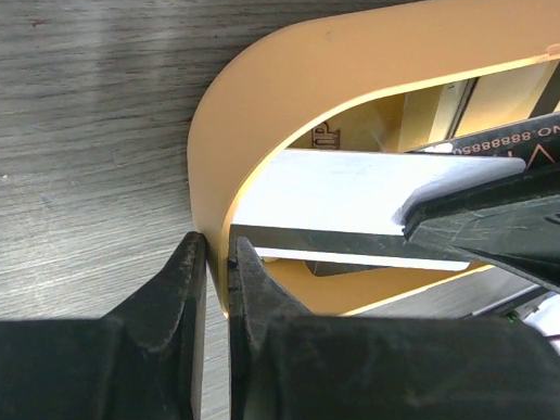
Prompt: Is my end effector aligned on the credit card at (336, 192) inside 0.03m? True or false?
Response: False.

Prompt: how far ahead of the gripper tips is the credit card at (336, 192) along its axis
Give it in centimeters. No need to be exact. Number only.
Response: 1

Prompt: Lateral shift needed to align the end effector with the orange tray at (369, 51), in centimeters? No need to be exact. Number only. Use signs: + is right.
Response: 4

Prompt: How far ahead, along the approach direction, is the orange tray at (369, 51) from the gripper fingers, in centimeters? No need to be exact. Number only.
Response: 1

